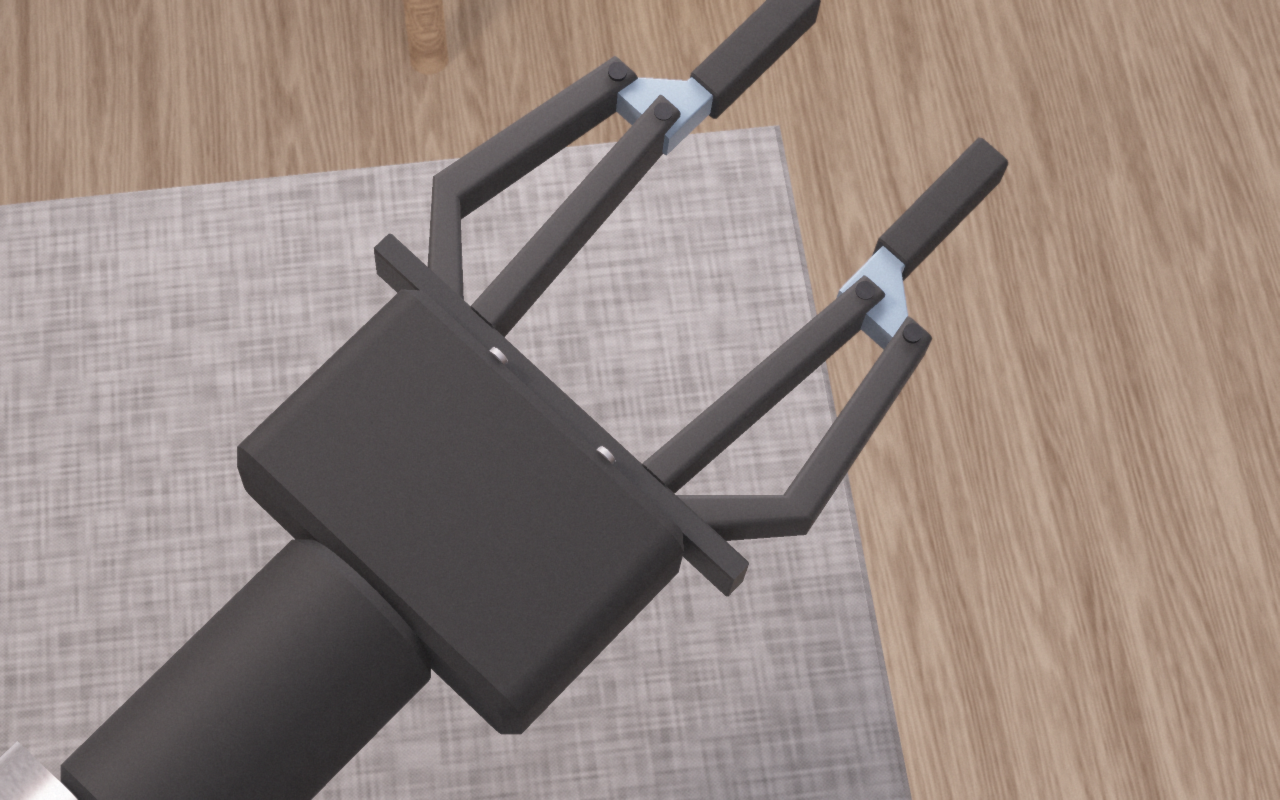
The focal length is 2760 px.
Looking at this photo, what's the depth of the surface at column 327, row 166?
197 centimeters
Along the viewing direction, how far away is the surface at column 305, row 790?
61 centimeters
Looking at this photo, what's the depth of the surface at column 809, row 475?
63 centimeters
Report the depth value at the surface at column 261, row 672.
60 centimeters
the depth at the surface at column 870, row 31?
204 centimeters
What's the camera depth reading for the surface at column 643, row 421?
78 centimeters
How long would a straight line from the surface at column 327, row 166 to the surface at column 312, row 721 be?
140 centimeters
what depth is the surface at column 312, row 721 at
60 centimeters
